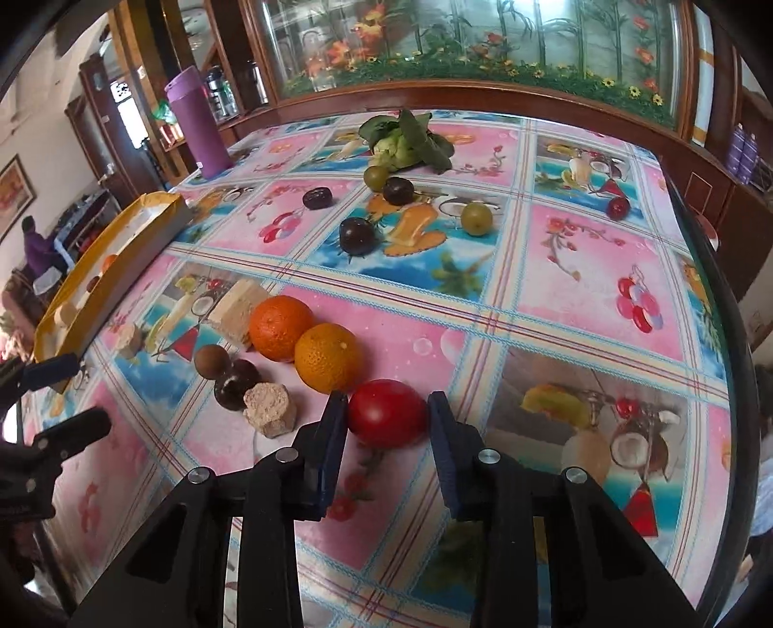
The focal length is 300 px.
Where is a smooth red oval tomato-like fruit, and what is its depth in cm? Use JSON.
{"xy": [387, 413], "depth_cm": 10.7}
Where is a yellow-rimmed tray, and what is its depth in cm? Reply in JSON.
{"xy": [167, 212], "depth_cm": 26.6}
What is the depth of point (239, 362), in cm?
13.9
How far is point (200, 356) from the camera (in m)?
0.145
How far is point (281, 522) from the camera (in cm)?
5.3
